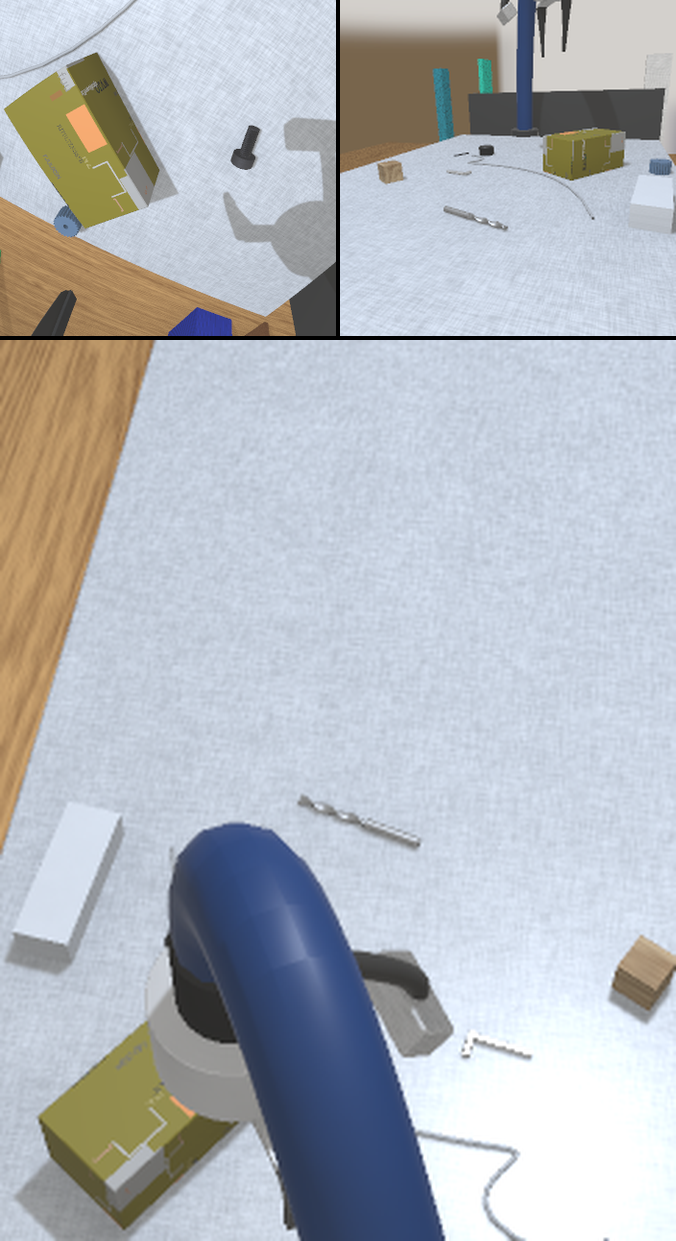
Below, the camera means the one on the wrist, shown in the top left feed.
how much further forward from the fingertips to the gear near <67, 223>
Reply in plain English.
Around 19.4 centimetres forward.
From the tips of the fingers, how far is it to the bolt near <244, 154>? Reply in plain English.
approx 20.6 centimetres
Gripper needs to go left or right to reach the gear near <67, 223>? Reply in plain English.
left
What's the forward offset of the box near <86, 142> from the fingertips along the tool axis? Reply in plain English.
14.7 centimetres or so.
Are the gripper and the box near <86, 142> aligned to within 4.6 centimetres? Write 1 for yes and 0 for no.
0
